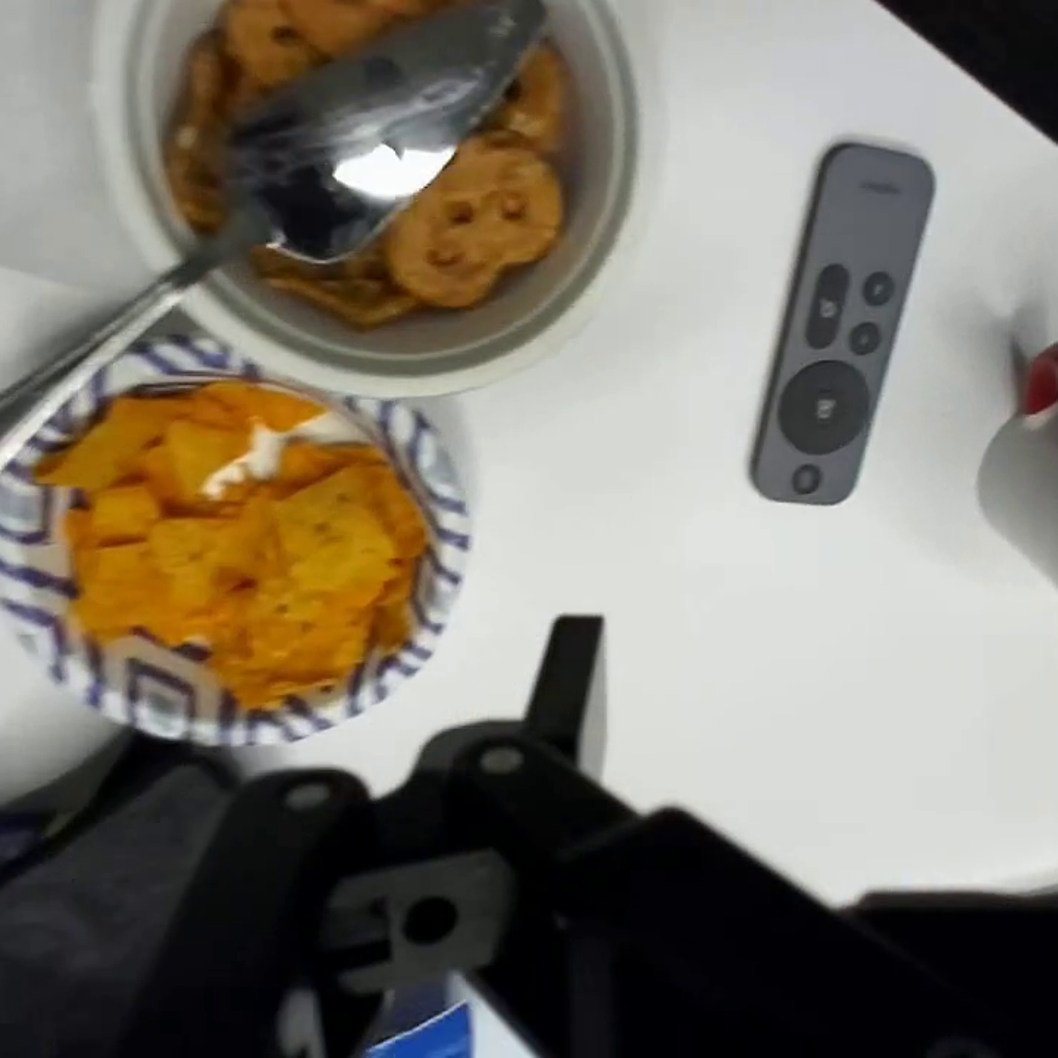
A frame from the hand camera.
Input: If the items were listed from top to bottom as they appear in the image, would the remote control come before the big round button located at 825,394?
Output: Yes
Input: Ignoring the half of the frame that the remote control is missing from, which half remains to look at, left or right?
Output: Right
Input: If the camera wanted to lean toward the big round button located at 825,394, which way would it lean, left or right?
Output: Right
